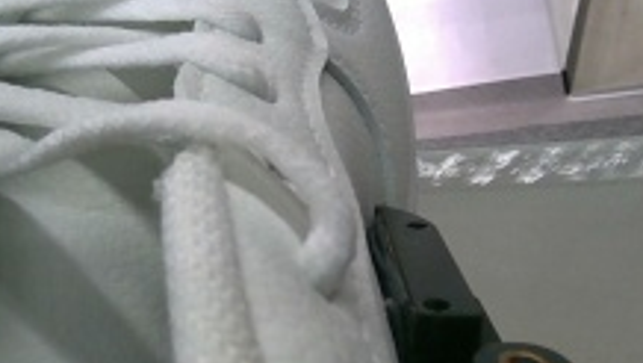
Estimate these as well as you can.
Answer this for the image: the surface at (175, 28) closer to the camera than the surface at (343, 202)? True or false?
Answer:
false
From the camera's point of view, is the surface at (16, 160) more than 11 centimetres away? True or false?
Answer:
false
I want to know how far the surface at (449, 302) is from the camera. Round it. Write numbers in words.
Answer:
eight centimetres
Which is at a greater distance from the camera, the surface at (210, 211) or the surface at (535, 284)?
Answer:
the surface at (535, 284)
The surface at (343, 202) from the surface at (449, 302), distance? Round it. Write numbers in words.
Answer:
two centimetres
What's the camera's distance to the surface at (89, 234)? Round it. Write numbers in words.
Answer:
nine centimetres
